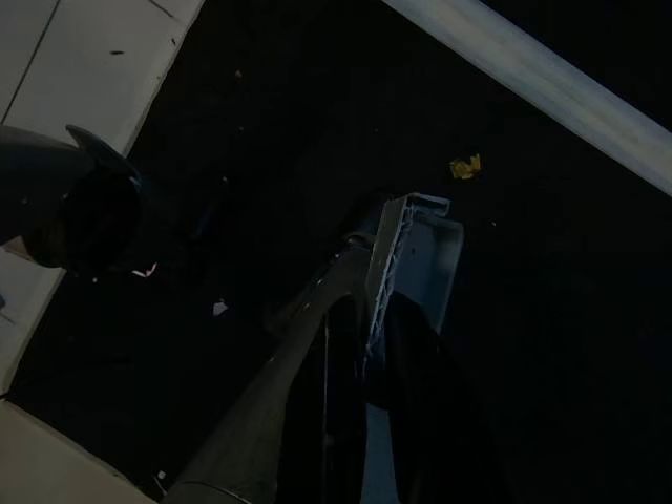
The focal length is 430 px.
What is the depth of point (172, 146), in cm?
63.2
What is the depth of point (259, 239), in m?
0.64
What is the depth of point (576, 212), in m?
0.61
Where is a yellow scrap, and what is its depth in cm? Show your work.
Location: (465, 165)
Edge pixels: (450, 173), (481, 164)
Size in pixels = √((481 − 450)² + (173 − 164)²) = 32 px
Real size ≈ 4.4 cm
Depth = focal length × real size / size in pixels = 430 × 4.4 / 32 = 59.1 cm
